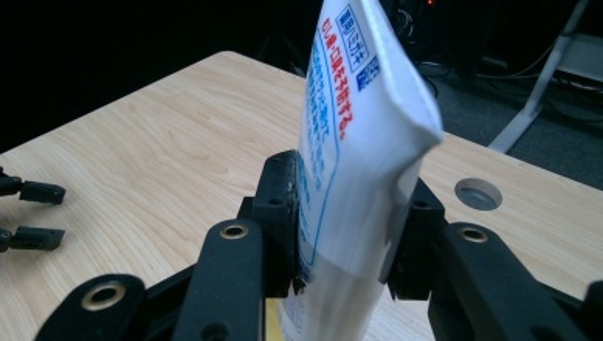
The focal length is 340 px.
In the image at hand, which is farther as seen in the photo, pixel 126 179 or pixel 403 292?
pixel 126 179

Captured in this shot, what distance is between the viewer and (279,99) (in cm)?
53.8

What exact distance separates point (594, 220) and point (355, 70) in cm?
40.3

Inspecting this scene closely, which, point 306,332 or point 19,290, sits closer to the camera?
point 306,332

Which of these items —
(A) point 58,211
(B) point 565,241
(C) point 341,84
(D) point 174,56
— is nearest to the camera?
(C) point 341,84

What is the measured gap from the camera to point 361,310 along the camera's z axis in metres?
0.085

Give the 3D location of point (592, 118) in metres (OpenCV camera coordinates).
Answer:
(1.272, -0.227, 1.439)

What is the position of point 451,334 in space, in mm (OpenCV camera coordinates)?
(31, 34, 68)

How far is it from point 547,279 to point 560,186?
13.0 centimetres

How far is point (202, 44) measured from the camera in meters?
1.168

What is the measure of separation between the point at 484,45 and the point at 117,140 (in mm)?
1376

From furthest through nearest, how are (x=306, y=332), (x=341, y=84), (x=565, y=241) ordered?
(x=565, y=241)
(x=306, y=332)
(x=341, y=84)

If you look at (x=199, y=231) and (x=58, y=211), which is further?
(x=58, y=211)

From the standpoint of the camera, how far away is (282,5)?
1408 millimetres

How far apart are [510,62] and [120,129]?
188.0 cm

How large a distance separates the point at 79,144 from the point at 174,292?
1.700ft

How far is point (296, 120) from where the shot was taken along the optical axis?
0.496 metres

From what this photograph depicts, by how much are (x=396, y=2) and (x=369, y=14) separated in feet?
5.843

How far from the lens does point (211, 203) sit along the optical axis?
0.389m

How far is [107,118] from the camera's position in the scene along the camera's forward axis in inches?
21.00

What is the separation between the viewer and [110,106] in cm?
56.2

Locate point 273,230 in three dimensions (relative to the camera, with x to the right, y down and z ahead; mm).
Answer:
(-7, 14, 80)

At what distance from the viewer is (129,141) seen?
1.591ft
